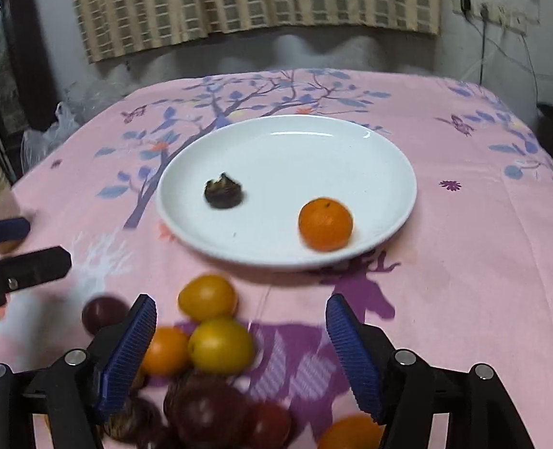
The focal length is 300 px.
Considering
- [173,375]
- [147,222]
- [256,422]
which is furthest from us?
[147,222]

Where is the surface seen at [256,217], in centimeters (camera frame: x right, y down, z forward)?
(-1.9, -0.6, 27.4)

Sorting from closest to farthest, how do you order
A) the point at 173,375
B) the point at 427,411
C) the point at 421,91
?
the point at 427,411
the point at 173,375
the point at 421,91

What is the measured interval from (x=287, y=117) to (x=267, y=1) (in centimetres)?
71.5

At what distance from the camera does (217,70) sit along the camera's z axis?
1.056m

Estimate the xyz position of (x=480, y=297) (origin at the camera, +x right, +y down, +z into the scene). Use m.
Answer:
(0.163, 0.057, 0.188)

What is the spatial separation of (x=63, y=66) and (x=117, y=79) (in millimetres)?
410

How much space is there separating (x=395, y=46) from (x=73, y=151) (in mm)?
1043

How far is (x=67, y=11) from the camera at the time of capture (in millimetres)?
885

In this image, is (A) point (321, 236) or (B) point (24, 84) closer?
(A) point (321, 236)

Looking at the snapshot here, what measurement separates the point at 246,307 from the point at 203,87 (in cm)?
55.7

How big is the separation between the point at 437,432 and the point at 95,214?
39.1 centimetres

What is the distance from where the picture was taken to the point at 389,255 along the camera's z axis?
0.234 metres

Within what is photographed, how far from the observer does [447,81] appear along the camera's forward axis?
0.520 meters

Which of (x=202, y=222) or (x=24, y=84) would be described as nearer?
(x=202, y=222)

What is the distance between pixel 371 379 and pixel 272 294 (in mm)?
146

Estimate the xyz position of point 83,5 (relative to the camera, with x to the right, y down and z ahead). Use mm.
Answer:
(-801, -971, 811)

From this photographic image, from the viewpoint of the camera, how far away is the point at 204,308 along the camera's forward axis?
7.23 inches

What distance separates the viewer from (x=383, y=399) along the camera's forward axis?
65 millimetres

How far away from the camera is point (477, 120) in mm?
412

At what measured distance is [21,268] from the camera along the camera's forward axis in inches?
3.96

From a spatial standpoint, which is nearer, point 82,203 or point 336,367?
point 336,367

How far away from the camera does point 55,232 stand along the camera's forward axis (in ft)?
0.947
